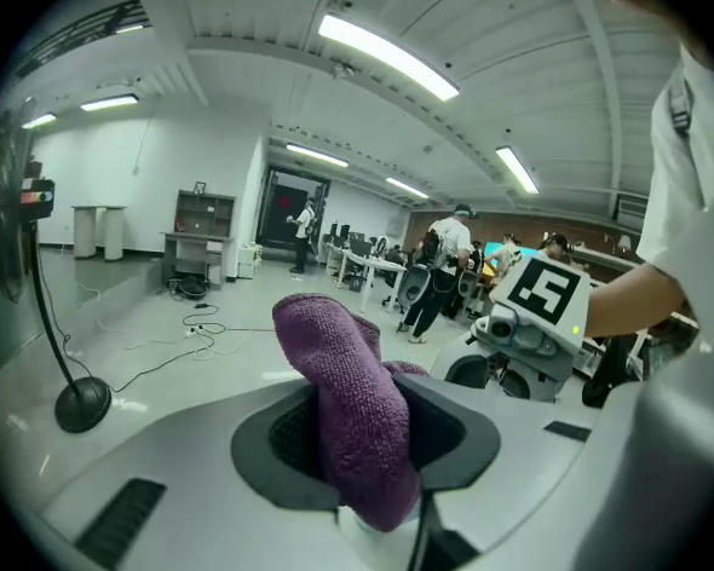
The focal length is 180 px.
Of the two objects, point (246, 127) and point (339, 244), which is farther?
point (339, 244)

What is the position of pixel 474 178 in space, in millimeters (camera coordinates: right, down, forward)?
(2431, -2223, 3057)

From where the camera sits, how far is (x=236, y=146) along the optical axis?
2.056 meters

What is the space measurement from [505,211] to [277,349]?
500.5 cm

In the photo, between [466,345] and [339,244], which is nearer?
[466,345]

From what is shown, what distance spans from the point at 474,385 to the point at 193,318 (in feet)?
7.280

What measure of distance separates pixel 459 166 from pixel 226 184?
13.170 feet

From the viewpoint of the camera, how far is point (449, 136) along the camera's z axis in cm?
196.5

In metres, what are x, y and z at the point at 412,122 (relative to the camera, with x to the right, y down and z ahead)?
(0.785, -2.374, 2.068)

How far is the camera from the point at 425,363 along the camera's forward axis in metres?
1.744

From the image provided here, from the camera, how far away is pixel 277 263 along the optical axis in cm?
457.3

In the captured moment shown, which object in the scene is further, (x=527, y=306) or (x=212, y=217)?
(x=212, y=217)

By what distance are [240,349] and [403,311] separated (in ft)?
8.325

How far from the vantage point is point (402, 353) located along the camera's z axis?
1857 mm

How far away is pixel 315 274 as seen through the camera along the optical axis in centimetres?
431.8

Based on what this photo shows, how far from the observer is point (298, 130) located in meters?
2.778

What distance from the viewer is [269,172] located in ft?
14.191
